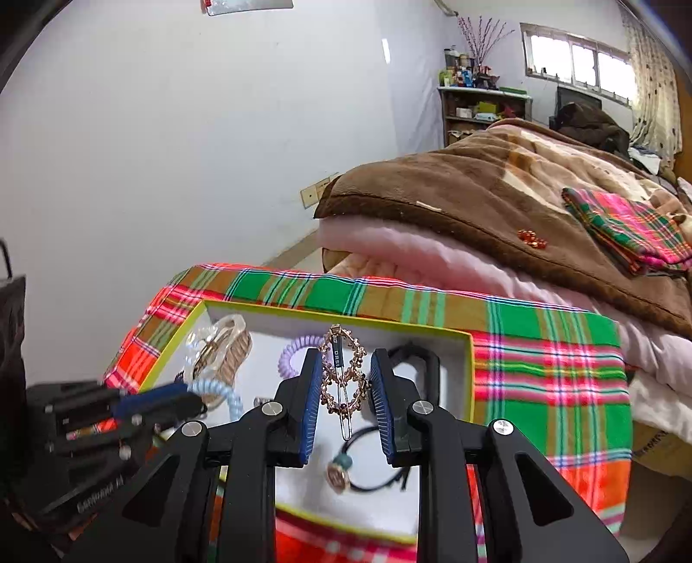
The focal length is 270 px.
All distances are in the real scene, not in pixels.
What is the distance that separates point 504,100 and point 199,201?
2159mm

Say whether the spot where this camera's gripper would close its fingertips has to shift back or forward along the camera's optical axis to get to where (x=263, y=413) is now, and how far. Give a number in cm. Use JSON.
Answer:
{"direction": "back", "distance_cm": 5.4}

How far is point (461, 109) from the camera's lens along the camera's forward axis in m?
1.639

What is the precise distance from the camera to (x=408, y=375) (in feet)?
0.672

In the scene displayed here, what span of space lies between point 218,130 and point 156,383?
0.880m

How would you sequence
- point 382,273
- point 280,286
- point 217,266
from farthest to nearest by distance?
1. point 382,273
2. point 217,266
3. point 280,286

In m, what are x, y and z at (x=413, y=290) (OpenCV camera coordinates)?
(0.071, 0.000, 0.268)

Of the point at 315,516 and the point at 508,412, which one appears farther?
the point at 508,412

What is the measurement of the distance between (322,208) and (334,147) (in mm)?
859

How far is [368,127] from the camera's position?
1248mm

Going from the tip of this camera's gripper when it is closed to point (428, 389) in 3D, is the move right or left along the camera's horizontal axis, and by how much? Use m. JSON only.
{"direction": "right", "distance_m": 0.060}

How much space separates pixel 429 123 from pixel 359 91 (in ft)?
2.654

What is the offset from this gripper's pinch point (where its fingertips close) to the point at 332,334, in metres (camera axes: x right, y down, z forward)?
(-0.007, -0.014, 0.011)

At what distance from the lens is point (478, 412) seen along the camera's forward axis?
0.167 meters

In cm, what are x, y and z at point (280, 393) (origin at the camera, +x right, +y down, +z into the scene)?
(-2.3, 3.7, 8.9)

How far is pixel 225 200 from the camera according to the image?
0.886m

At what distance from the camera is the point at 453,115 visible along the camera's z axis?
1709mm

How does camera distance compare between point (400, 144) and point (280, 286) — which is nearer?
point (280, 286)

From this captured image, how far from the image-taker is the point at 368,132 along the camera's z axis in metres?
1.265

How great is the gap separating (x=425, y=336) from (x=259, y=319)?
163 mm

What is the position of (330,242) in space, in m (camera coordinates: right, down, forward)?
(-0.026, -0.090, 0.495)

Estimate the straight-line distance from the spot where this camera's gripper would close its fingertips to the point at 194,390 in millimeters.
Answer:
103

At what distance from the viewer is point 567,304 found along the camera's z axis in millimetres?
270

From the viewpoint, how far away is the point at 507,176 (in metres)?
0.456

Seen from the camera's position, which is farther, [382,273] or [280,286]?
[382,273]

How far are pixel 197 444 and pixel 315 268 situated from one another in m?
1.167

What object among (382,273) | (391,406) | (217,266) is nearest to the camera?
(391,406)
